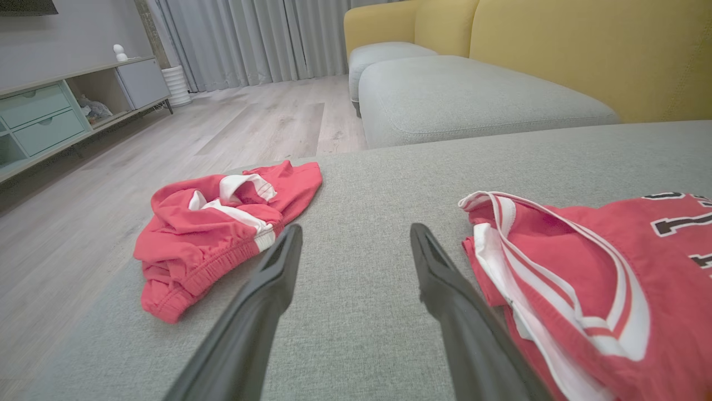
point (362, 84) vs point (552, 253) farther - Point (362, 84).
point (110, 97) z distance from camera - 2003 mm.
point (575, 120) depth estimate - 599 mm.
